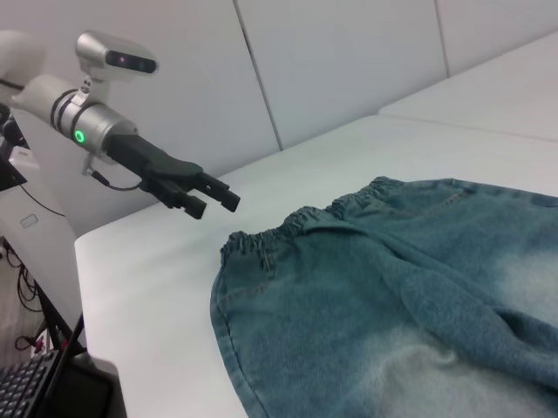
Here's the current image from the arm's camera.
<question>Which is more close to camera, the spot at 294,21 or the waist seen at 296,225?</question>
<answer>Going with the waist seen at 296,225.</answer>
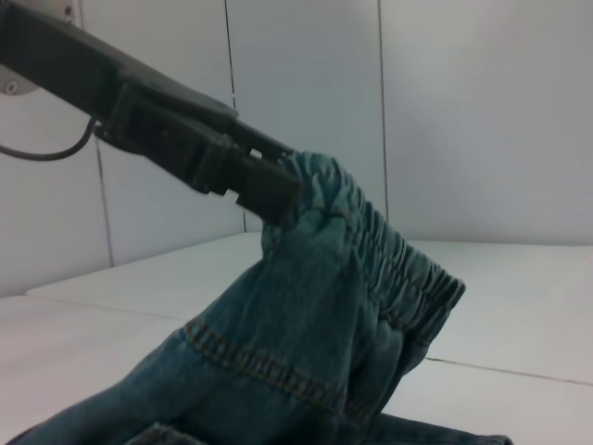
<question>Which is more close to camera, the spot at 498,156 or the spot at 561,286?</question>
<answer>Going with the spot at 561,286.</answer>
